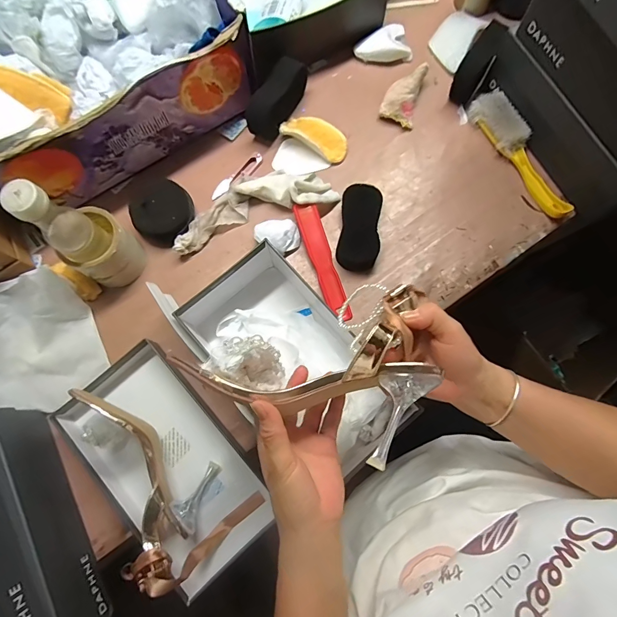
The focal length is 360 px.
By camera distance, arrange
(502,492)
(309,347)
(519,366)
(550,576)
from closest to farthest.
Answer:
1. (550,576)
2. (502,492)
3. (309,347)
4. (519,366)

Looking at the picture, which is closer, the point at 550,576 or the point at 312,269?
the point at 550,576

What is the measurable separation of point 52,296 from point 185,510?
34.0 cm

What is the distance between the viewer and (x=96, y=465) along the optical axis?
19.11 inches

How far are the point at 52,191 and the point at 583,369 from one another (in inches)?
52.89

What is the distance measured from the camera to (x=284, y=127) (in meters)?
0.59

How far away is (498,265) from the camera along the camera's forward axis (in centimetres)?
56.4

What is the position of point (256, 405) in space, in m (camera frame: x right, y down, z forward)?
(-0.041, 0.078, 0.282)

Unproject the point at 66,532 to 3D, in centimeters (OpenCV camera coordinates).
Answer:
(-30.7, 28.6, 44.1)

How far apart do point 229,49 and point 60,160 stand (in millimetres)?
272

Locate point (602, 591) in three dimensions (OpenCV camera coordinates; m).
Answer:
(0.165, 0.159, 0.190)

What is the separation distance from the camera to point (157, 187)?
560 mm

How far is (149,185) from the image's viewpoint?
568mm

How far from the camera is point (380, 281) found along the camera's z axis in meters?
0.55

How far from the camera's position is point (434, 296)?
1.797 ft

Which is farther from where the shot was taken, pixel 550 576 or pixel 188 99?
pixel 188 99

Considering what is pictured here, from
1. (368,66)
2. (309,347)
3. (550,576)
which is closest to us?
(550,576)

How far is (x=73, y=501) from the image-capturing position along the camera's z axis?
473 mm

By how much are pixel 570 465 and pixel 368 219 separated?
1.286 ft

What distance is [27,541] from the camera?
0.39m

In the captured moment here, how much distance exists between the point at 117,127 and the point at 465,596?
0.64 meters

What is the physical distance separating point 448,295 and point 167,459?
47.1 centimetres
